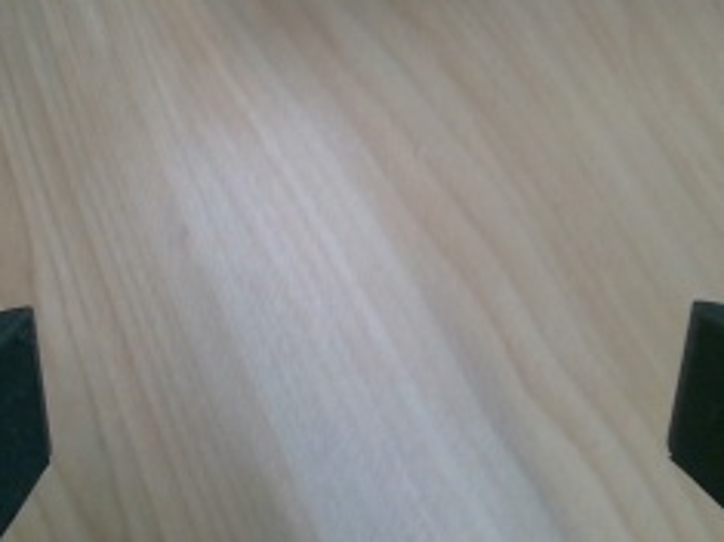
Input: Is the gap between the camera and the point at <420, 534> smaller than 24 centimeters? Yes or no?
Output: yes
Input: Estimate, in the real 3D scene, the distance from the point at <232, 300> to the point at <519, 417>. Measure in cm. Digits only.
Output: 8.0
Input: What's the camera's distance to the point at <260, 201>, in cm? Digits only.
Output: 16.5
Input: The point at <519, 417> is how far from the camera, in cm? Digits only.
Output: 17.5
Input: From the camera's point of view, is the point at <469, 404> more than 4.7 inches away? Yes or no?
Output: yes
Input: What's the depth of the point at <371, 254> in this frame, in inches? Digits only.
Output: 6.8
